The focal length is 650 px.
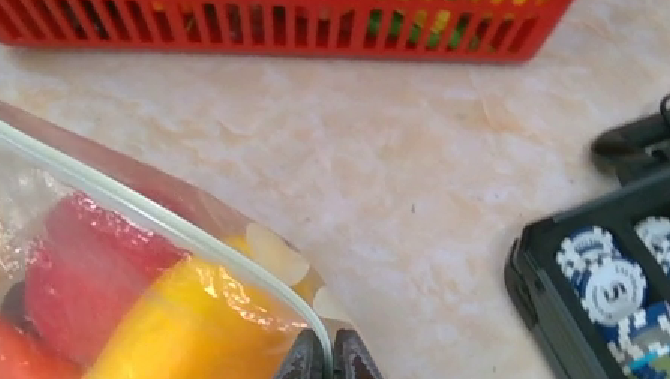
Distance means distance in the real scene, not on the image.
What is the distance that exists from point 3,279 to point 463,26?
0.33 metres

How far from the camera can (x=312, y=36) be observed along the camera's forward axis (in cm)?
44.3

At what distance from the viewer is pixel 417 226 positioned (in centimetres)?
41.1

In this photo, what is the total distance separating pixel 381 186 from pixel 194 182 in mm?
121

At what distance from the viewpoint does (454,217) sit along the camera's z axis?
41.6 centimetres

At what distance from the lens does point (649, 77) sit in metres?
0.48

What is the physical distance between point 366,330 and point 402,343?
2.2cm

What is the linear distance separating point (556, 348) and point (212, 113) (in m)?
0.27

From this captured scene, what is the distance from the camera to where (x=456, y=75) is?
18.72 inches

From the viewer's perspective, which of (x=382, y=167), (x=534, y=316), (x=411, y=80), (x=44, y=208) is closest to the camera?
(x=44, y=208)

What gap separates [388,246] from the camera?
0.40 metres

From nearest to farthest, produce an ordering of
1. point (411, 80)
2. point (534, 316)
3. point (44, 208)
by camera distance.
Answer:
point (44, 208), point (534, 316), point (411, 80)

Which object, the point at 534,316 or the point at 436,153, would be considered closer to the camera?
the point at 534,316

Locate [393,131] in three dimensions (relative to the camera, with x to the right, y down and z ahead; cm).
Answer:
(4.0, -3.9, 44.8)

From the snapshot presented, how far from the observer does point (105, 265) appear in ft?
0.70

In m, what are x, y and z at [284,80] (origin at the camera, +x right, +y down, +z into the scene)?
(-0.035, -0.076, 0.466)

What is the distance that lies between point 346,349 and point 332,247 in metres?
0.28

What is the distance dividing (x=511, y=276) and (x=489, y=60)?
174mm

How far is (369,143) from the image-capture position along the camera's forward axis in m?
0.44

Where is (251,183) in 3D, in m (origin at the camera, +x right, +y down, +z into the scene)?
(-0.054, -0.003, 0.422)

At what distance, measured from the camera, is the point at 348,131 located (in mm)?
447

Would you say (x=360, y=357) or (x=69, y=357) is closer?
(x=360, y=357)

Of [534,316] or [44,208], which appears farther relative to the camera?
[534,316]
